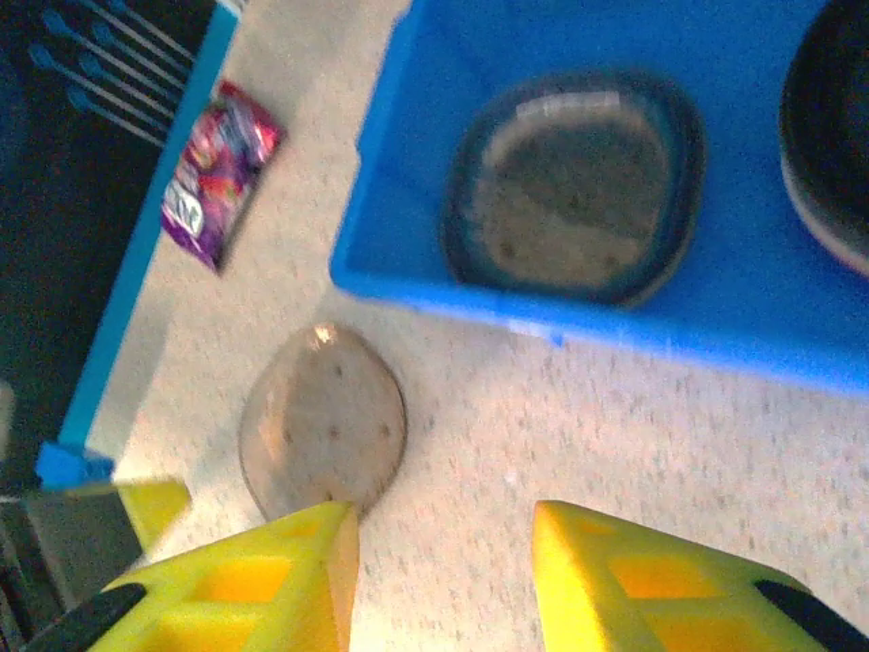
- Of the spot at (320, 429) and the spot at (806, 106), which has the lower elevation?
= spot at (320, 429)
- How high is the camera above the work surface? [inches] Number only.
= 11.8
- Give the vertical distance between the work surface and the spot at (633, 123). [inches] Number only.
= 1.1
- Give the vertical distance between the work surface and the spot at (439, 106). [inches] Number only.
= 2.5
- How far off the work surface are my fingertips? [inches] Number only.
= 8.4
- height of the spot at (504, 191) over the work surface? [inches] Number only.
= 1.0
